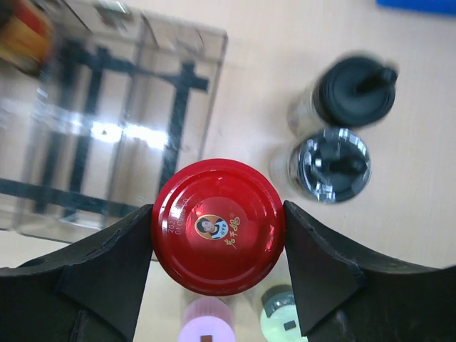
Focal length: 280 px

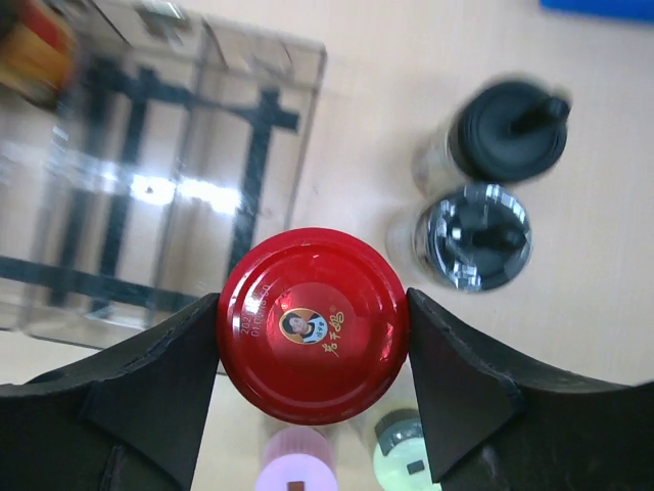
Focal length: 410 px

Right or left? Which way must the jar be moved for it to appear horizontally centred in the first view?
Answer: left
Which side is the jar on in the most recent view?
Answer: right
